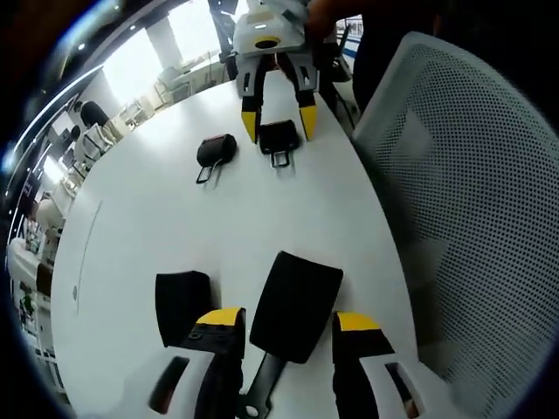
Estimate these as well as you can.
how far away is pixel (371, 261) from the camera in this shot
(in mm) about 146 mm
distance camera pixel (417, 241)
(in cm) about 15.8 cm
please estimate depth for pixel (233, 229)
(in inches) about 7.0 in
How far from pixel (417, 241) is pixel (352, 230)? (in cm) about 7.8 cm
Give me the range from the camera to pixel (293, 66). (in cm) about 18.0 cm
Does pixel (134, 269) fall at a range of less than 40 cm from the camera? yep
